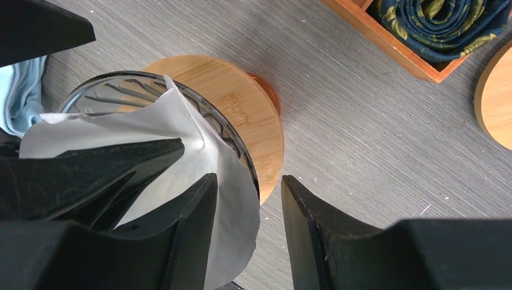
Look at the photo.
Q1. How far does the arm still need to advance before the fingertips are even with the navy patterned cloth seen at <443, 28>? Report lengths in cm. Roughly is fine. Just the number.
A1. 12

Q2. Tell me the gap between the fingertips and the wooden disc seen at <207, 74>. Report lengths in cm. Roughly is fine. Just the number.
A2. 7

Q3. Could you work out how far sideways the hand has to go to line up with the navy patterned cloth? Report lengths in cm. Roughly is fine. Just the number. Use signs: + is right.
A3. +16

